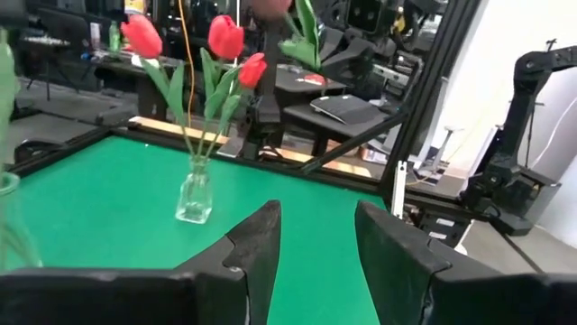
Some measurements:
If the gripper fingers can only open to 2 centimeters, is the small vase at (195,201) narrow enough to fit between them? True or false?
false

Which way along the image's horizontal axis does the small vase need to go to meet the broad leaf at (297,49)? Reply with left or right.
right

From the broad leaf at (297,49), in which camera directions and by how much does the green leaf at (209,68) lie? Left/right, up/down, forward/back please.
left 11.2 centimeters; down 3.8 centimeters; back 3.7 centimeters

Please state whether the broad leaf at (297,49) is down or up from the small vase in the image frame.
up

